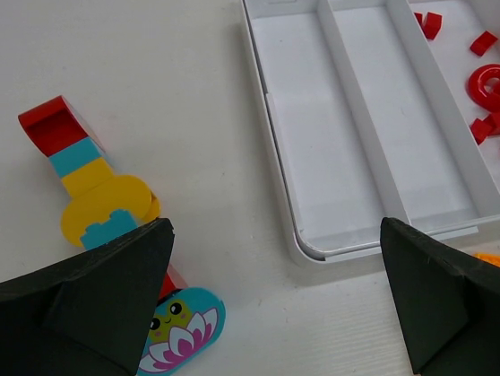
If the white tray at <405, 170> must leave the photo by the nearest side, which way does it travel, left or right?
Right
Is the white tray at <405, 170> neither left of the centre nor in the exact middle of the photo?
Yes
